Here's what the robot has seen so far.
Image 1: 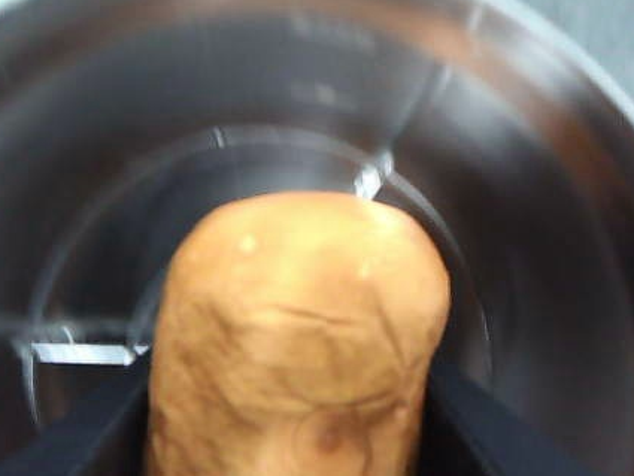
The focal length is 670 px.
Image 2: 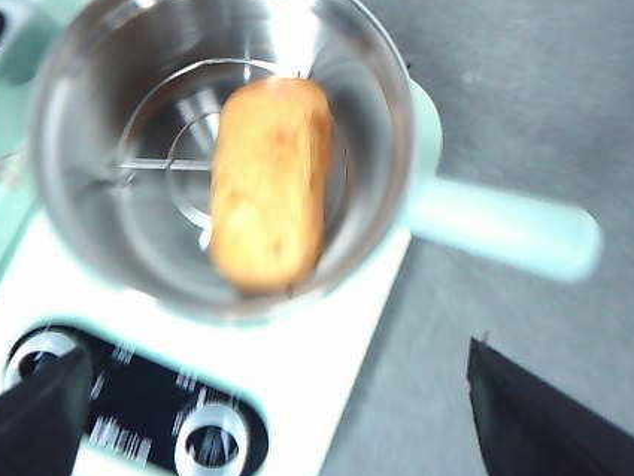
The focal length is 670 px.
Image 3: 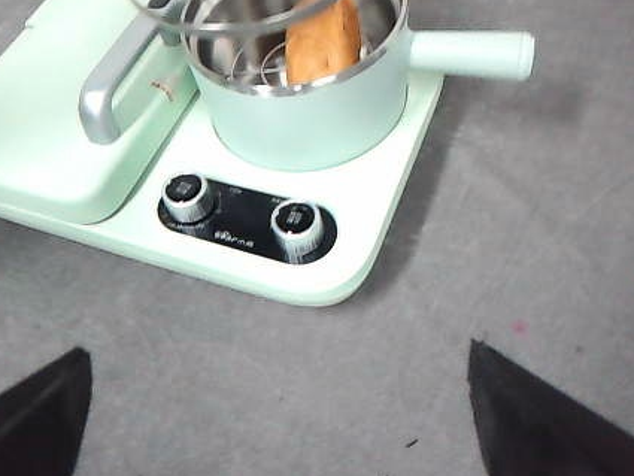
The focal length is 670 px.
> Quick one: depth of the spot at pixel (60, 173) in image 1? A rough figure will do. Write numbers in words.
thirteen centimetres
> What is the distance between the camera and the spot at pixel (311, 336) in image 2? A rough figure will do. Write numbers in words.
thirty-four centimetres
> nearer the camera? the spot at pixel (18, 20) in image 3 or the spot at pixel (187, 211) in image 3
the spot at pixel (187, 211) in image 3
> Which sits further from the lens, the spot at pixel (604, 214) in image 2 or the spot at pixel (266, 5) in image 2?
the spot at pixel (604, 214) in image 2
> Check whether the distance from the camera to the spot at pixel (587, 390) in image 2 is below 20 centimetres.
no
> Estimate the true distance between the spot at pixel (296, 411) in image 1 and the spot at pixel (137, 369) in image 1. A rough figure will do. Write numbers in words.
four centimetres
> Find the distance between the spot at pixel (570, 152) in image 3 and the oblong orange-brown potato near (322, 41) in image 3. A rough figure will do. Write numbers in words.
twenty-two centimetres
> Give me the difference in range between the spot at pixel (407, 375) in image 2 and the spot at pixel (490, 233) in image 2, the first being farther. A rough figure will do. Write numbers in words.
ten centimetres
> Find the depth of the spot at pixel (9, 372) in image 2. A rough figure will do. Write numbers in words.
thirty-two centimetres
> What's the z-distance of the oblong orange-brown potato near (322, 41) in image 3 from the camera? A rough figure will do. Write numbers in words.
forty-five centimetres
